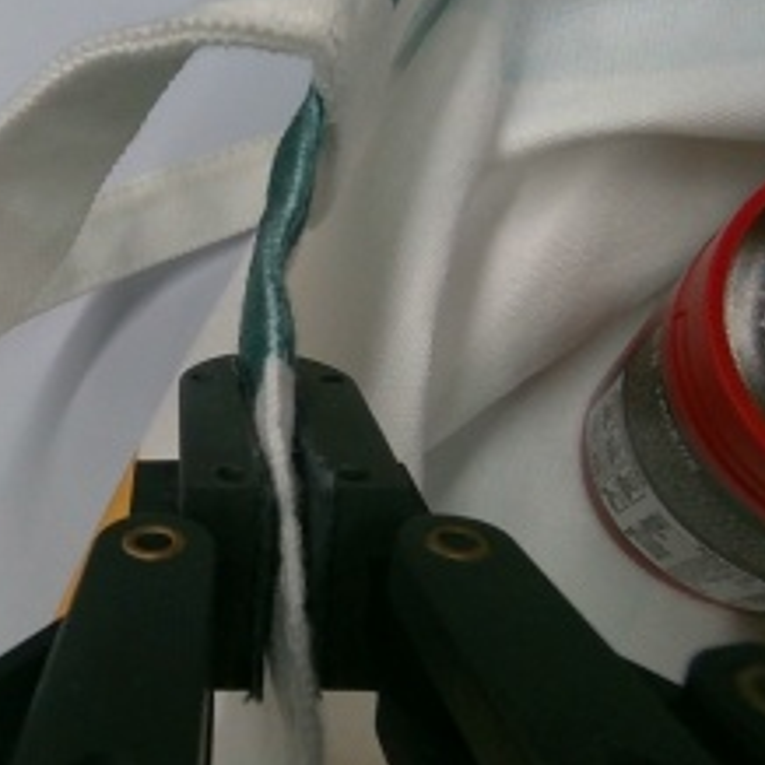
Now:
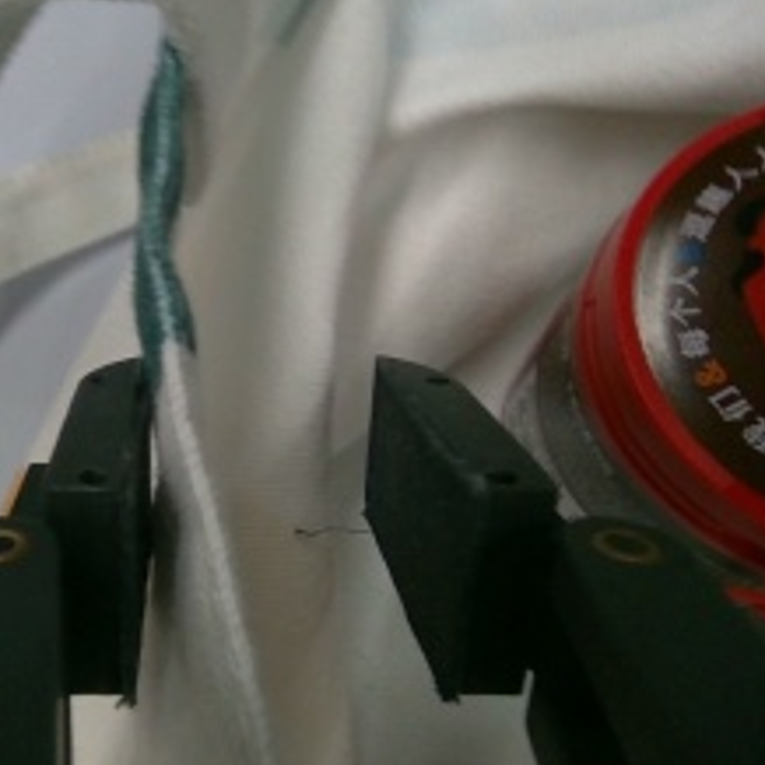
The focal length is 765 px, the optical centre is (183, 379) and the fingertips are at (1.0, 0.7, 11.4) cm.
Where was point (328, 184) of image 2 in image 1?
[436, 206]
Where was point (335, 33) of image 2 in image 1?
[452, 65]
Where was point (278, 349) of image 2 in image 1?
[379, 355]
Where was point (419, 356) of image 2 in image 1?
[511, 362]
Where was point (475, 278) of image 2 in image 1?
[568, 293]
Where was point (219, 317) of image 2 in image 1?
[321, 326]
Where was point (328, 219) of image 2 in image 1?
[433, 238]
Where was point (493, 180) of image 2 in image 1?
[592, 201]
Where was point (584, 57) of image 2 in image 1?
[692, 89]
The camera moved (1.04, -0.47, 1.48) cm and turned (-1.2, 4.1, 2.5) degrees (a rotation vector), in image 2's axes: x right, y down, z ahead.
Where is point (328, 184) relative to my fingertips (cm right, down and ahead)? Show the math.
In image 1: (436, 206)
Lens distortion: small
Corrected for the turn = (436, 206) rotated by (1.2, -4.1, -2.5) degrees = (370, 183)
Shift in x = 370 - 328 = 42 px
Pixels from centre = 370 - 183 = 187 px
Depth = (focal length · move right - pixels from centre · move ahead) / shift = (765 · 1.04 - 187 · 1.48) / 42 = (795.6 - 276.76) / 42 = 518.84 / 42 = 12.4 cm
Right of the camera = (x - centre x) · depth / focal length = (328 - 183) · 12.4 / 765 = 2.4 cm
Down from the camera = (y - centre y) · depth / focal length = (184 - 379) · 12.4 / 765 = -3.2 cm
From the fingertips = (right, down, depth) - fingertips = (2.4, -3.2, 12.4) - (1.0, 0.7, 11.4) = (1.4, -3.9, 1.0) cm
Between the fingers? no
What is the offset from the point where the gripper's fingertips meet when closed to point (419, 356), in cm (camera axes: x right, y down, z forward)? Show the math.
In image 1: (511, 362)
Lens distortion: small
Corrected for the turn = (511, 362) rotated by (1.2, -4.1, -2.5) degrees = (447, 334)
Shift in x = 447 - 419 = 28 px
Pixels from centre = 447 - 183 = 264 px
Depth = (focal length · move right - pixels from centre · move ahead) / shift = (765 · 1.04 - 264 · 1.48) / 28 = (795.6 - 390.72) / 28 = 404.88 / 28 = 14.5 cm
Right of the camera = (x - centre x) · depth / focal length = (419 - 183) · 14.5 / 765 = 4.5 cm
Down from the camera = (y - centre y) · depth / focal length = (356 - 379) · 14.5 / 765 = -0.4 cm
From the fingertips = (right, down, depth) - fingertips = (4.5, -0.4, 14.5) - (1.0, 0.7, 11.4) = (3.5, -1.1, 3.1) cm
Between the fingers? no
